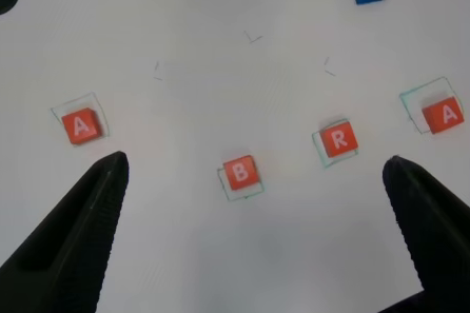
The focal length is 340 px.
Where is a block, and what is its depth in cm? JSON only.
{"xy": [442, 114], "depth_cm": 35.6}
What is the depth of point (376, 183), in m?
0.368
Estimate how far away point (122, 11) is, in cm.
36.4
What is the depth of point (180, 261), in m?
0.362
